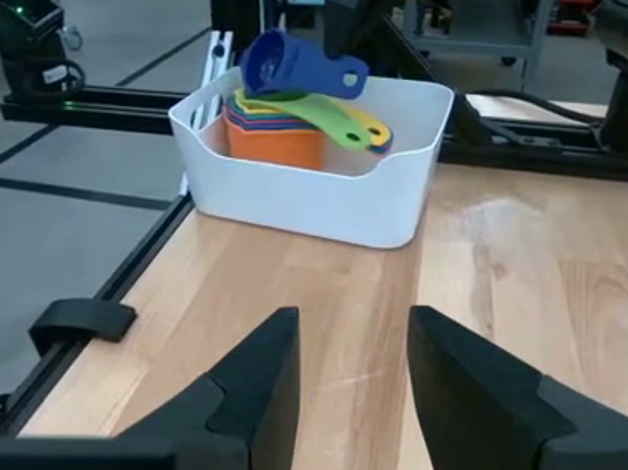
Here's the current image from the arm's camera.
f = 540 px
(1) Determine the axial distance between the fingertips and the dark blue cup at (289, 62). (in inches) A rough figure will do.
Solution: 12 inches
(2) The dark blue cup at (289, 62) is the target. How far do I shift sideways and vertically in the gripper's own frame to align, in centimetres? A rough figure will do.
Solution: 2 centimetres left / 4 centimetres up
